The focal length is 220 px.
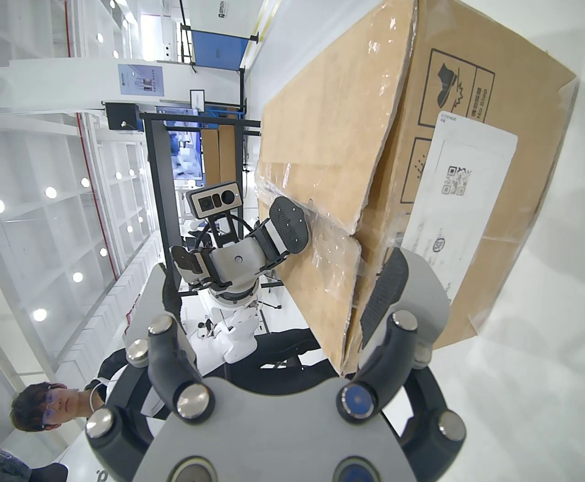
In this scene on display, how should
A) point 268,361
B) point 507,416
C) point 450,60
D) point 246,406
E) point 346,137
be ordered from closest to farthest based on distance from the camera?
point 246,406, point 450,60, point 346,137, point 507,416, point 268,361

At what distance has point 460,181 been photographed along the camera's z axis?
0.128m

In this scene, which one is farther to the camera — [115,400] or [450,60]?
[450,60]

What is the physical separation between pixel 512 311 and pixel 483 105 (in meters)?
0.186

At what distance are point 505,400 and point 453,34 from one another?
0.302 meters

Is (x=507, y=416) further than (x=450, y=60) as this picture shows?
Yes

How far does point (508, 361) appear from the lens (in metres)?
0.191

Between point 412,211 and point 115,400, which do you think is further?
point 412,211

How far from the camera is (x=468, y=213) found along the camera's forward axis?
0.460 ft

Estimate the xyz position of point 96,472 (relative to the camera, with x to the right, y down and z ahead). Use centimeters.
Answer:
(-28.4, 35.0, 30.1)

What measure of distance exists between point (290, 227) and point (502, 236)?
175 mm

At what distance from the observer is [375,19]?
107 mm

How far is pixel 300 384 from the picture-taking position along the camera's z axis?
907mm

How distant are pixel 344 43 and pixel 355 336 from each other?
20.6 cm

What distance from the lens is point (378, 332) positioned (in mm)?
70

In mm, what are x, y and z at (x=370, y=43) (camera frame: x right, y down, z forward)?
(47, -109, 113)

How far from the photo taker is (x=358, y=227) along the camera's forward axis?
0.472 feet

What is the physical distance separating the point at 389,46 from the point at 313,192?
109 millimetres

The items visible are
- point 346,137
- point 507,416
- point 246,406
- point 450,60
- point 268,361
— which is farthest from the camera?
point 268,361

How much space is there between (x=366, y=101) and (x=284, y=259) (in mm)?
165

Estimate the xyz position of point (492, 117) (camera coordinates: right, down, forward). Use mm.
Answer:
(121, -72, 117)

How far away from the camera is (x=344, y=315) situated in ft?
0.558

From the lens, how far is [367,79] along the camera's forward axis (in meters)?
0.118
